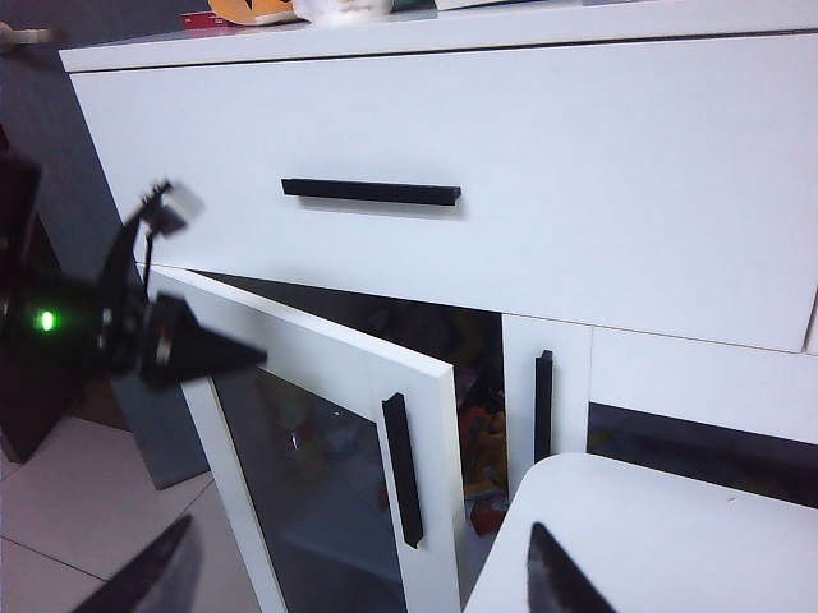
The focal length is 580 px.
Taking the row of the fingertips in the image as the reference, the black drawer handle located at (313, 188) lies above it.
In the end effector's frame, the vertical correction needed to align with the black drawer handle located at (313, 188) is 8 cm down.
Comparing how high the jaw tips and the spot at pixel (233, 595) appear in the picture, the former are higher.
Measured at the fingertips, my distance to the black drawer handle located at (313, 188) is 38 cm.
